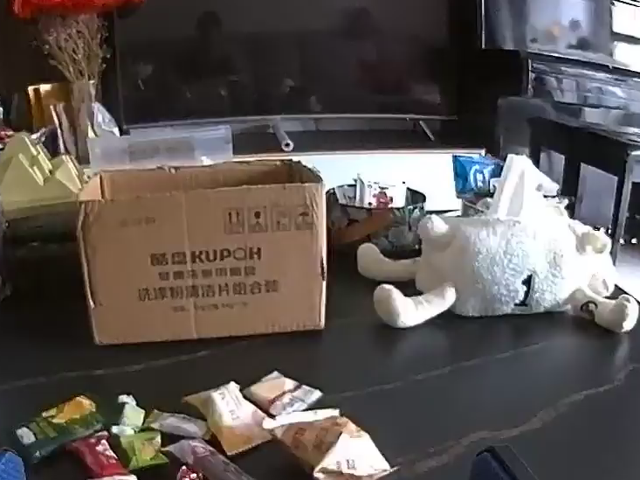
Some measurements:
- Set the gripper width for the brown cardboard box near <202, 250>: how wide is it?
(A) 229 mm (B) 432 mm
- (A)
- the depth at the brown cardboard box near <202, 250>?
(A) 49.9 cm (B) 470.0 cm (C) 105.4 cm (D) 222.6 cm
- (A)
